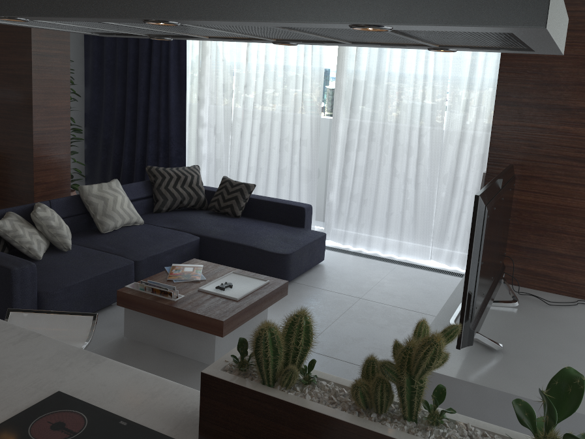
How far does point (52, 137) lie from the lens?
227 inches

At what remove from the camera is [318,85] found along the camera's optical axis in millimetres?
5932

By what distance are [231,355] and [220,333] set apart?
6.02 feet

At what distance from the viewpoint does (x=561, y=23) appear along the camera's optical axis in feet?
2.59

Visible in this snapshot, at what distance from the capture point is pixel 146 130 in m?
7.03

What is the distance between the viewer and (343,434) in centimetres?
137

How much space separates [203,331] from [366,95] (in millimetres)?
3202

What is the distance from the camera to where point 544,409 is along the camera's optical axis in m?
1.23

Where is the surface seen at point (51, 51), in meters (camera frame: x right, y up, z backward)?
(-2.36, 1.64, -5.55)

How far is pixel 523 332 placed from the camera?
3.03 m

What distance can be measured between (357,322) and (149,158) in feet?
12.6

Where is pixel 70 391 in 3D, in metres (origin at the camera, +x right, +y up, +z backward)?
(-0.67, -0.51, -1.78)

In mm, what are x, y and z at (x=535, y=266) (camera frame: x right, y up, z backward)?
(1532, -294, -3643)

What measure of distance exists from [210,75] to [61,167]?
1.90 m

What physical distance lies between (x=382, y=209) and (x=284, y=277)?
1.54 m

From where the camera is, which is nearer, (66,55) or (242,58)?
(66,55)

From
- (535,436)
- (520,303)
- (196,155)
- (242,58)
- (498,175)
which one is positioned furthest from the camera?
(196,155)

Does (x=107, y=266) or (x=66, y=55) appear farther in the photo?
(x=66, y=55)

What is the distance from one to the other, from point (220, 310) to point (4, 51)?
12.5 ft

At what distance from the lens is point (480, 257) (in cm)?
254

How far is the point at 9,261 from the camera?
3.57 meters

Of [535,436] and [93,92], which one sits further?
[93,92]

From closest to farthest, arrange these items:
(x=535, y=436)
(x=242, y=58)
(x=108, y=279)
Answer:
(x=535, y=436) → (x=108, y=279) → (x=242, y=58)
